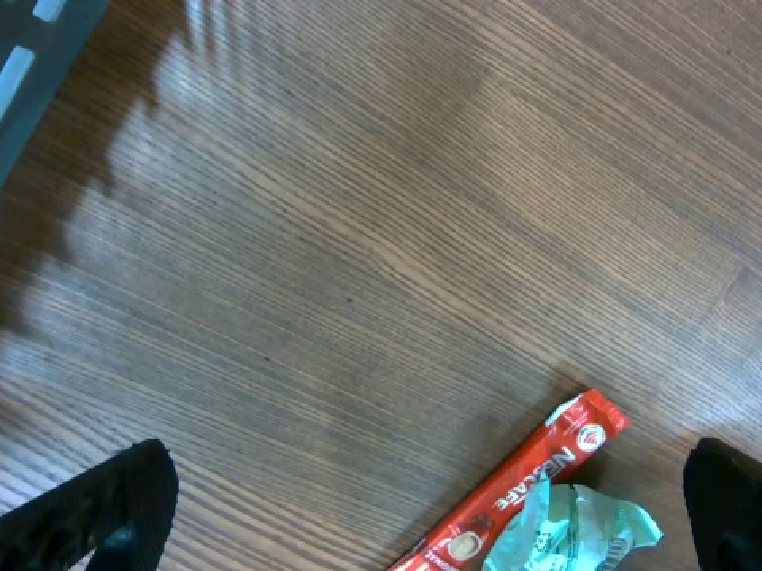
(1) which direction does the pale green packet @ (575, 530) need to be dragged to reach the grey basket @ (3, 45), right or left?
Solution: left
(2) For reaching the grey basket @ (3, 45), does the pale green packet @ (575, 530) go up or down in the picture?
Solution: up
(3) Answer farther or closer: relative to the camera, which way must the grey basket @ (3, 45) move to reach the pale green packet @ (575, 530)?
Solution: farther
